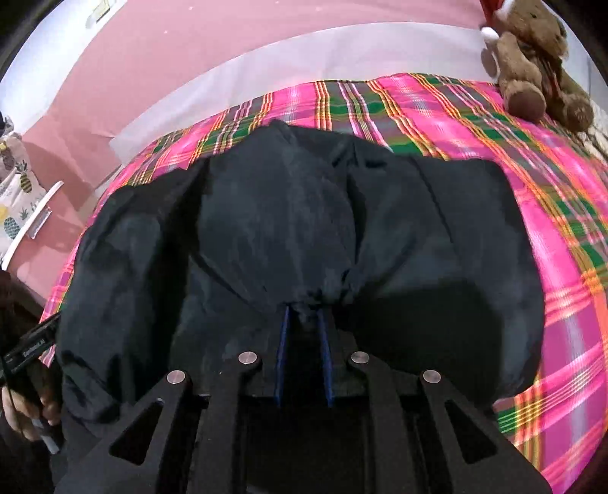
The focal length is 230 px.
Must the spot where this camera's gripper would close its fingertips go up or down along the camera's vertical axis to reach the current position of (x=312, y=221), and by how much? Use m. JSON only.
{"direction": "up", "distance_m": 0.055}

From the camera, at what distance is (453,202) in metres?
0.124

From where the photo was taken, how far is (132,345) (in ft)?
0.354

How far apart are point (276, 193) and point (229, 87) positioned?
63.6cm

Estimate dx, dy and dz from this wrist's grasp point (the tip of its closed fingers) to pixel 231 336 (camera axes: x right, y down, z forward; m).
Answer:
(-0.040, 0.008, -0.009)

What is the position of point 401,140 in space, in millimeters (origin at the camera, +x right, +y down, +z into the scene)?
(137, -158, 274)

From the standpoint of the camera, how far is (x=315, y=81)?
0.514 metres

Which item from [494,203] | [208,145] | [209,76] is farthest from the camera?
[209,76]

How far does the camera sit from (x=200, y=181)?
0.172m

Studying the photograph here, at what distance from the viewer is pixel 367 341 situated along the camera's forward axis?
0.103 m

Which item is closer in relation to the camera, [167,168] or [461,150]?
[461,150]

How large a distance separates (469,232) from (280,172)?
12.5 cm

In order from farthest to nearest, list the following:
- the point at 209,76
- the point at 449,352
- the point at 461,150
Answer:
the point at 209,76
the point at 461,150
the point at 449,352

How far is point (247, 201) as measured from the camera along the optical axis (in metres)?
0.147

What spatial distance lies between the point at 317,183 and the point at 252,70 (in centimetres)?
61.5

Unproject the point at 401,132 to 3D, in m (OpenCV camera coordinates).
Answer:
(0.147, -0.181, 0.289)

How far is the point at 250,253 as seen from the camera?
0.444 feet

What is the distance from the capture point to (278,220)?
5.25 inches

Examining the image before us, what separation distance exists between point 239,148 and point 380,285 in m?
0.150

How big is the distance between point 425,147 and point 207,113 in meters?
0.658

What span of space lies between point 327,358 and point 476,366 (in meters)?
0.078

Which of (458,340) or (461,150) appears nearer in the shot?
(458,340)

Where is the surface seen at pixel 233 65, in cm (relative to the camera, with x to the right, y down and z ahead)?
(-19.5, -53.6, 48.0)

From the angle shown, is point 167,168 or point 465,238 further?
point 167,168

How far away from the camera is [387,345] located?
0.326ft

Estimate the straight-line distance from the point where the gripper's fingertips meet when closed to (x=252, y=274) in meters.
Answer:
0.039

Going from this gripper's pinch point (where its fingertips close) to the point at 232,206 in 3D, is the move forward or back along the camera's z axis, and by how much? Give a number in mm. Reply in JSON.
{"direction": "forward", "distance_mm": 22}
